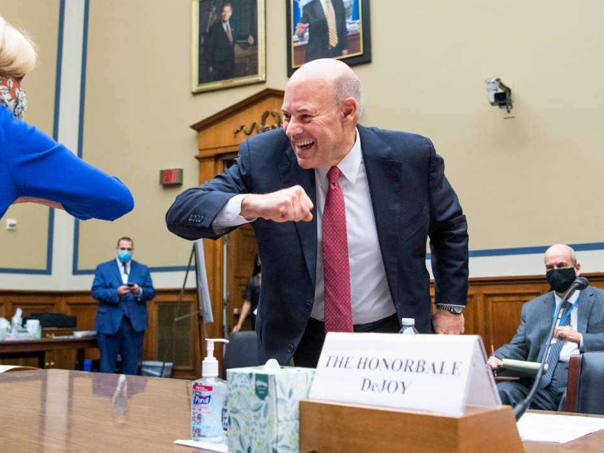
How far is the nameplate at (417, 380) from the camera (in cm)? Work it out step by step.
Edge pixels: (311, 385), (498, 389)
True size ≈ 23.2 cm
Size in pixels = sqrt((498 - 311)^2 + (389 - 385)^2) = 187 px
Focal length ≈ 640 px
Depth = focal length * true size / size in pixels = 640 * 23.2 / 187 = 79.4 cm
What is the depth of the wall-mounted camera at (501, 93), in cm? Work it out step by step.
Edge pixels: (486, 80), (510, 113)
True size ≈ 35.3 cm
Size in pixels = sqrt((510 - 486)^2 + (113 - 80)^2) = 41 px
Depth = focal length * true size / size in pixels = 640 * 35.3 / 41 = 551.0 cm
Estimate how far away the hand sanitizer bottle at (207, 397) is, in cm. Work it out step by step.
Edge pixels: (210, 338), (207, 442)
True size ≈ 17.3 cm
Size in pixels = sqrt((210 - 207)^2 + (442 - 338)^2) = 104 px
Depth = focal length * true size / size in pixels = 640 * 17.3 / 104 = 106.5 cm
